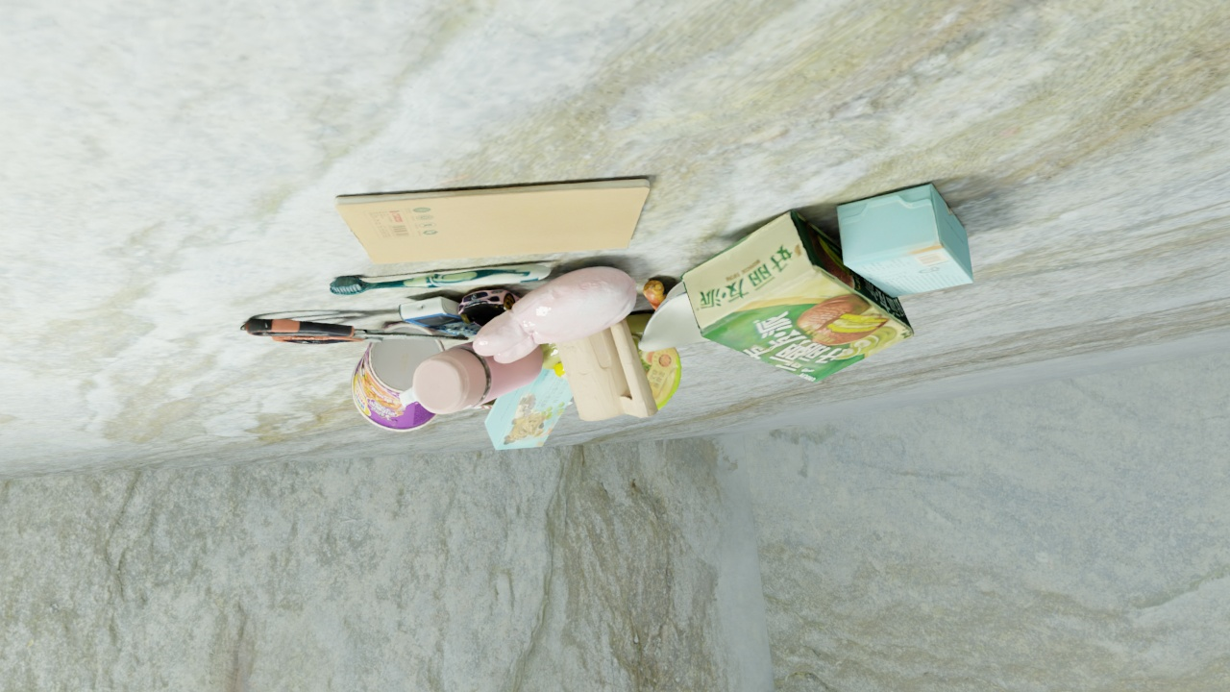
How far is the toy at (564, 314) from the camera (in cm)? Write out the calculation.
Edges: (471, 344), (635, 282)
Physical size ~ 16.4 cm
Apparent size = sqrt((635 - 471)**2 + (344 - 282)**2) = 175 px
Focal length ~ 880 px
Distance from the camera = focal length * physical size / apparent size = 880 * 16.4 / 175 = 82.5 cm
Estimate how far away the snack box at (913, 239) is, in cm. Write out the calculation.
Edges: (841, 255), (966, 231)
Physical size ~ 10.6 cm
Apparent size = sqrt((966 - 841)**2 + (255 - 231)**2) = 127 px
Distance from the camera = focal length * physical size / apparent size = 880 * 10.6 / 127 = 73.4 cm
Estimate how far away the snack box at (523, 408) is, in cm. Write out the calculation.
Edges: (491, 440), (570, 389)
Physical size ~ 12.4 cm
Apparent size = sqrt((570 - 491)**2 + (440 - 389)**2) = 94 px
Distance from the camera = focal length * physical size / apparent size = 880 * 12.4 / 94 = 116.1 cm
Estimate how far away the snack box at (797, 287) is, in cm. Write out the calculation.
Edges: (683, 277), (912, 333)
Physical size ~ 21.3 cm
Apparent size = sqrt((912 - 683)**2 + (333 - 277)**2) = 236 px
Distance from the camera = focal length * physical size / apparent size = 880 * 21.3 / 236 = 79.4 cm
